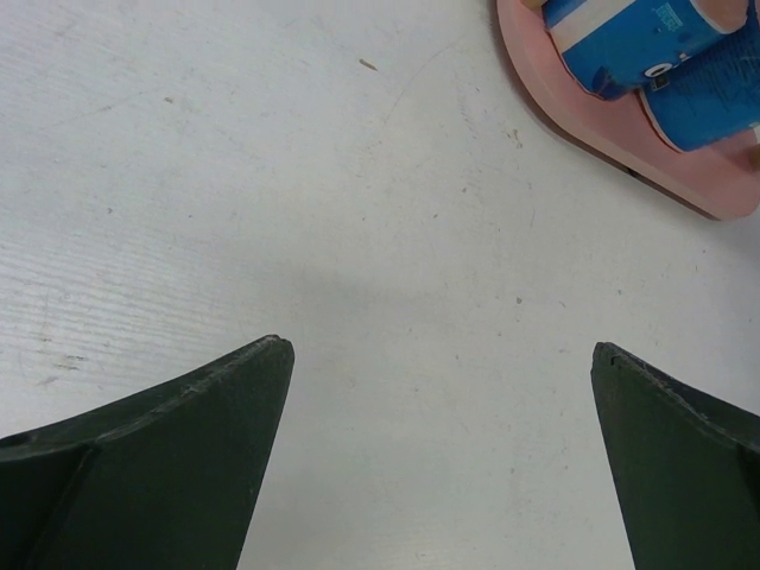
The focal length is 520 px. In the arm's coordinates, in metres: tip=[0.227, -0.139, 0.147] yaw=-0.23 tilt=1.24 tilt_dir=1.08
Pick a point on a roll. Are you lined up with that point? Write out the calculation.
Roll: at (625, 40)
Where the gripper would land if lowered straight down: (279, 382)
Error right in the picture ~ 0.191 m
Error up in the picture ~ 0.247 m
Picture right, in the arm's axes = (cos(yaw), sin(yaw)) = (cos(-0.23), sin(-0.23)) = (0.974, -0.228)
Picture up, in the arm's axes = (-sin(yaw), cos(yaw)) = (0.228, 0.974)
Move = error right * picture right + error up * picture up = 0.191 * (0.974, -0.228) + 0.247 * (0.228, 0.974) = (0.242, 0.197) m
Goal = tip + move = (0.227, -0.139) + (0.242, 0.197) = (0.469, 0.058) m
Length of the move = sqrt(0.242**2 + 0.197**2) = 0.312 m
Lined up (within 0.02 m)? 0.312 >= 0.02, so no
